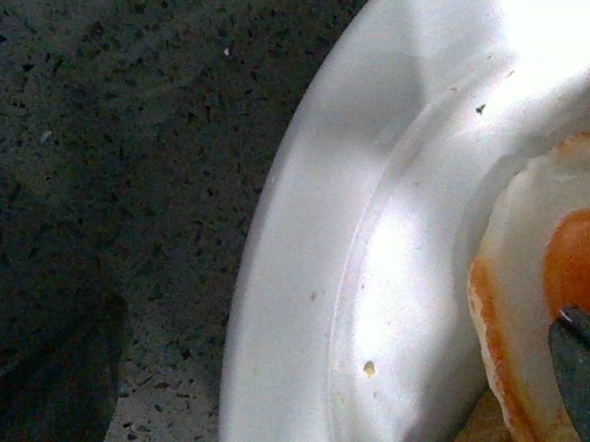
Aiming the end effector at the plate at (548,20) requires, in the camera image, a move up.
Only counting the approach direction, the plate is forward of the fingertip plane by 0.06 m.
In this image, the plate sits on the gripper's right.
